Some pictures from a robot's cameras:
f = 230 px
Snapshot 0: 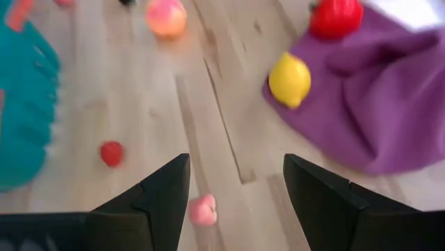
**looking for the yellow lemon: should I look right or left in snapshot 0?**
right

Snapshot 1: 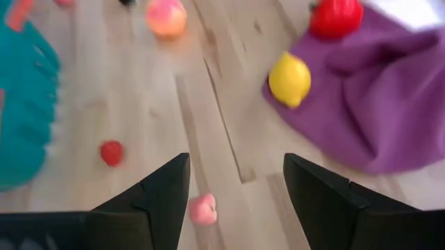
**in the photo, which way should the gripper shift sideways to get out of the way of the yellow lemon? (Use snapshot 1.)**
left

